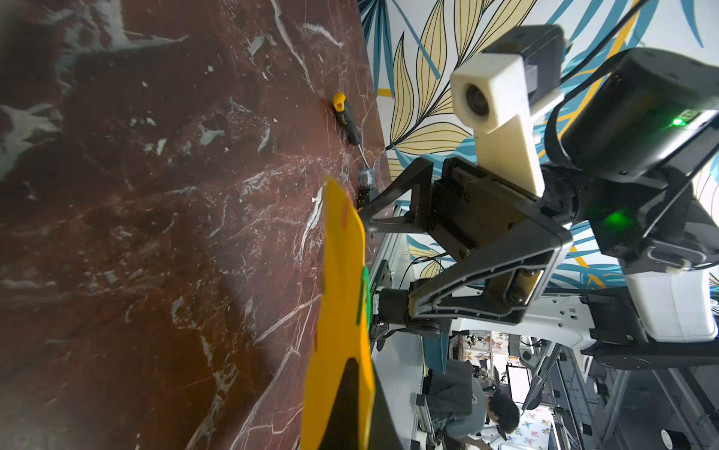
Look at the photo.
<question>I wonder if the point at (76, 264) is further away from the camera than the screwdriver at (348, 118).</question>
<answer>nope</answer>
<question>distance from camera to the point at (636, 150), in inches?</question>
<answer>Looks like 6.2 inches.</answer>
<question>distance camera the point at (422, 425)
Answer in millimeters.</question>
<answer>Roughly 828 millimeters.</answer>
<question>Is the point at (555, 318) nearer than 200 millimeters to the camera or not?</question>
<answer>nope</answer>
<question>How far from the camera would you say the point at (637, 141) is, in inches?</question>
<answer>6.1 inches from the camera.</answer>
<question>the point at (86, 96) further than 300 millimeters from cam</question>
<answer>nope</answer>
